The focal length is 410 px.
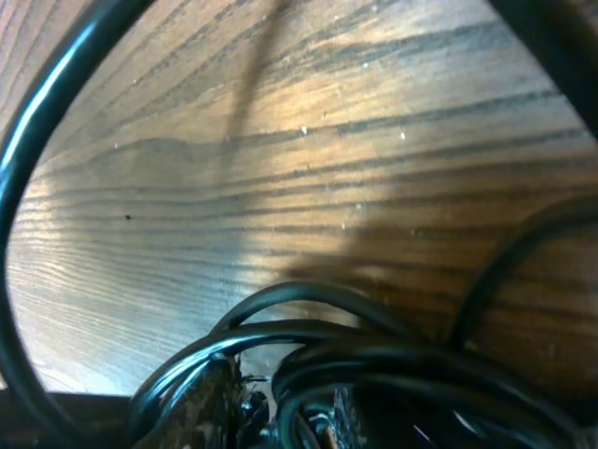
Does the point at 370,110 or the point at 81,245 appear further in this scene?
the point at 81,245

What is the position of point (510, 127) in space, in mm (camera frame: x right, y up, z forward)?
(32, 15, 62)

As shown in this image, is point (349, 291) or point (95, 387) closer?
point (349, 291)

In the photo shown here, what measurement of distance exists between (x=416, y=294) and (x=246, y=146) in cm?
5.2

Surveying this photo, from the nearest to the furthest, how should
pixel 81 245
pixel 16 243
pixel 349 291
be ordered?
pixel 349 291, pixel 81 245, pixel 16 243

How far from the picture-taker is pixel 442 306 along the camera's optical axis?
0.271 ft

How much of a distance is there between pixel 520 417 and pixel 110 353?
22.4 cm

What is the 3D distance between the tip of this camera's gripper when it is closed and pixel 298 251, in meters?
0.028

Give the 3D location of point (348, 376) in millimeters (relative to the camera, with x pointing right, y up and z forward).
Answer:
(10, -32, 84)

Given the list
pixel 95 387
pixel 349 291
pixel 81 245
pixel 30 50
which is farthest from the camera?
pixel 95 387

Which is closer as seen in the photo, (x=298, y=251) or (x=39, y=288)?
(x=298, y=251)

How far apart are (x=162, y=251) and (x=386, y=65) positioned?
0.348 feet

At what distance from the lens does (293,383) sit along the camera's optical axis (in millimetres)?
94

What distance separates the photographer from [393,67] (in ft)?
0.226

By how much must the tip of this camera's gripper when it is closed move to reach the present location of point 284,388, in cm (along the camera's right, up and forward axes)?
(-0.2, -0.4, 0.1)

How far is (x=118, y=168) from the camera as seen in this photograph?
14.0 cm

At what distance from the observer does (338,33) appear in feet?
0.237

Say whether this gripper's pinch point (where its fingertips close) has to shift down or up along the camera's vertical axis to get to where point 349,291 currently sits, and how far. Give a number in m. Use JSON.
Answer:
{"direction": "up", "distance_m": 0.019}

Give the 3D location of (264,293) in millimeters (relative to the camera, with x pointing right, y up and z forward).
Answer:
(-9, -19, 112)

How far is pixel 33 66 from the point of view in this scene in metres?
0.147

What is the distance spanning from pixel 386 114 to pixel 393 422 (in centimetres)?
5.1

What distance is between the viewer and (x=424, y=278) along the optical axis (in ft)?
0.271

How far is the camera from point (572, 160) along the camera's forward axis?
5.9 centimetres

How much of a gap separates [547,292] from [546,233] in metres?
0.011

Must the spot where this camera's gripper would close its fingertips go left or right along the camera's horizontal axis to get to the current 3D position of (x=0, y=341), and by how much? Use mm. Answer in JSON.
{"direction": "left", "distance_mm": 49}

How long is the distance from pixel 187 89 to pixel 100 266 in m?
0.120

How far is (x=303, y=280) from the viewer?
0.345ft
